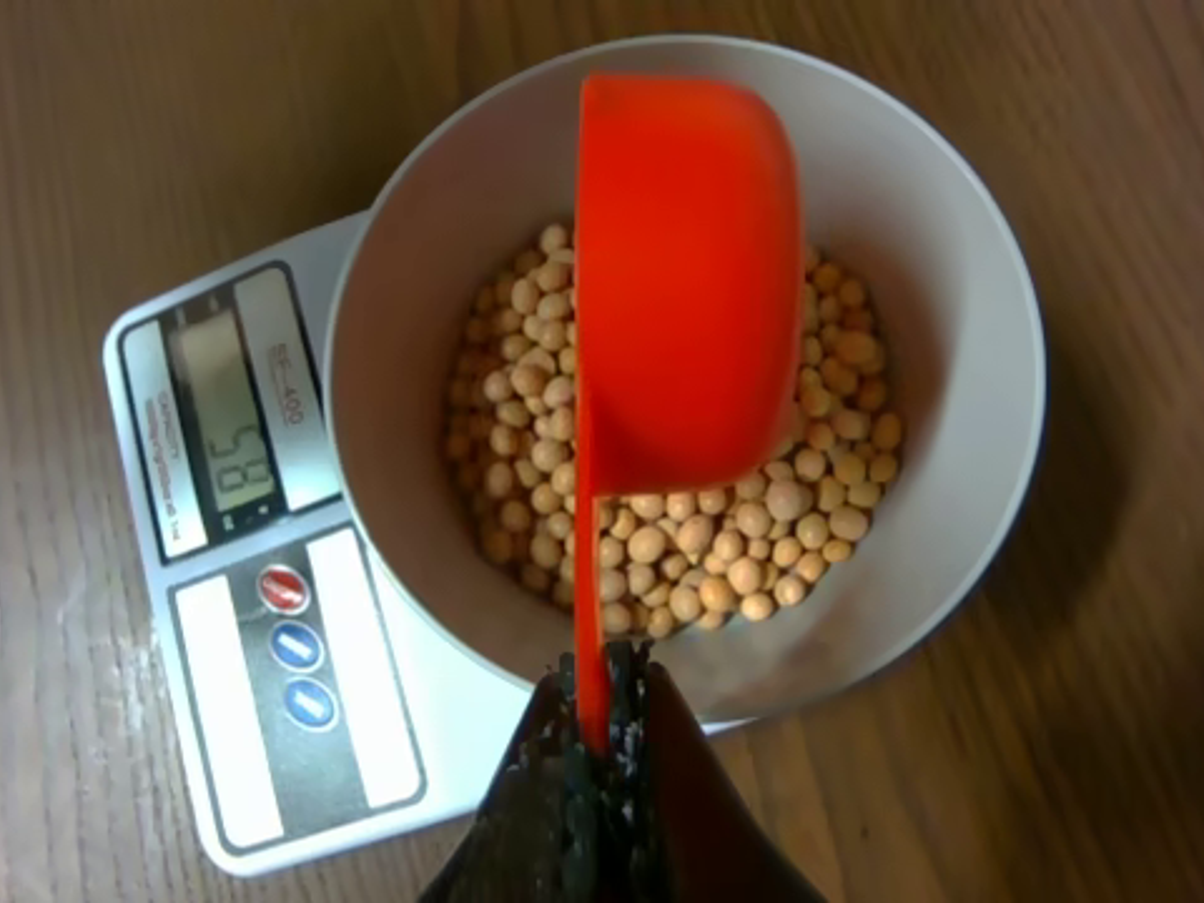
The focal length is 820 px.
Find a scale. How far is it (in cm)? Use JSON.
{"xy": [347, 718], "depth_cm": 19.3}
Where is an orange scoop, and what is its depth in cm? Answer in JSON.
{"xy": [686, 264], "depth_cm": 10.4}
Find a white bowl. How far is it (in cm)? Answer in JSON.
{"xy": [904, 216], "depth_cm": 14.8}
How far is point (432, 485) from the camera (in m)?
0.165
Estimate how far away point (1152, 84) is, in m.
0.225
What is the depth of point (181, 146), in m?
0.252
